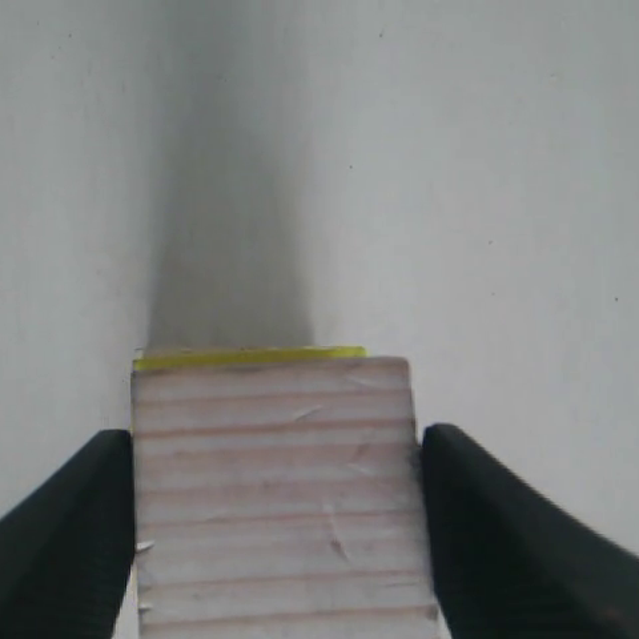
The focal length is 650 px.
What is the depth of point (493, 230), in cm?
33.6
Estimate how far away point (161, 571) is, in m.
0.105
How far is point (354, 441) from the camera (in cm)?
11.2
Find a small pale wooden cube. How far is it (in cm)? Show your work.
Location: (281, 515)
Opposite edges: (137, 502), (419, 498)
Size in pixels = sqrt((419 - 137)^2 + (502 - 498)^2) = 282 px
True size: about 4.7 cm
Depth = focal length * true size / size in pixels = 650 * 4.7 / 282 = 10.8 cm
